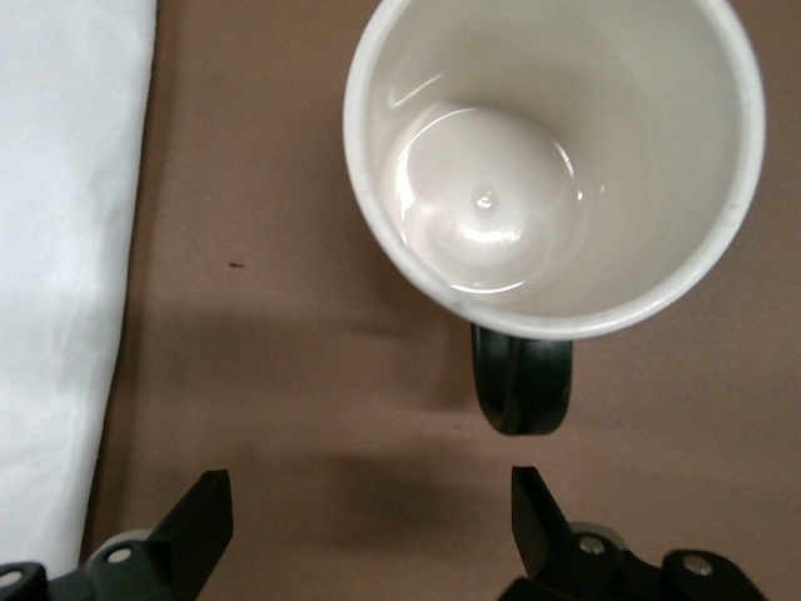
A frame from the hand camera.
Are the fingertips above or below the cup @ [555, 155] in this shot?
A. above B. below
B. below

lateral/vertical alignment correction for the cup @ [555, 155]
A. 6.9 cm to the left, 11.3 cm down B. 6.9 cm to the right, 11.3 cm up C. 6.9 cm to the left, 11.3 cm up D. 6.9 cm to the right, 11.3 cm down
B. 6.9 cm to the right, 11.3 cm up

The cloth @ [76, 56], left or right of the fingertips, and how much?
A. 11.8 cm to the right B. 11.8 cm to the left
B. 11.8 cm to the left

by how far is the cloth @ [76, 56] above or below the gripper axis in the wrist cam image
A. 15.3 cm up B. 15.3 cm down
A. 15.3 cm up

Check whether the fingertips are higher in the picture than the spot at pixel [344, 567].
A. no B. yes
B. yes

